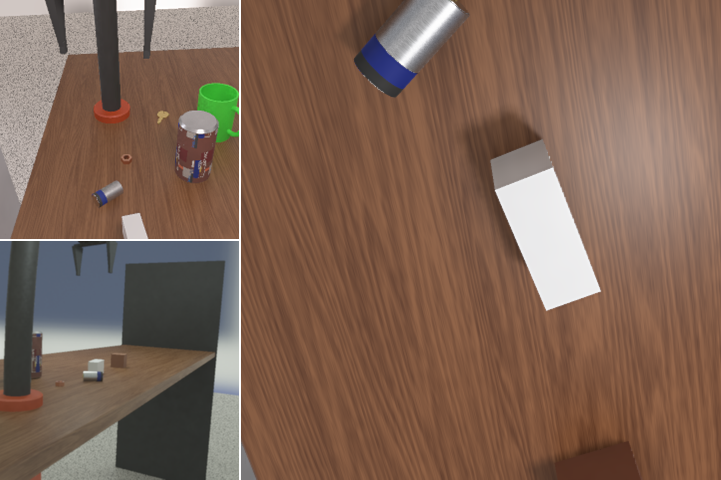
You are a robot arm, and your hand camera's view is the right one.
Which is farther out, the battery at x=408, y=42 or the surface at x=484, y=246? the surface at x=484, y=246
How much distance separates the camera from the surface at x=287, y=316? It's about 16.9 in away.
Which one's further back, the surface at x=594, y=327 or the block at x=543, y=225? The surface at x=594, y=327 sits farther back.
Can you measure the block at x=543, y=225 to the battery at x=408, y=42? roughly 4.0 in
How far from the camera would you say the surface at x=259, y=311 is? Looks like 16.8 in.
Kindly provide the distance between the surface at x=594, y=327 and the surface at x=681, y=126. Close to 4.7 in.
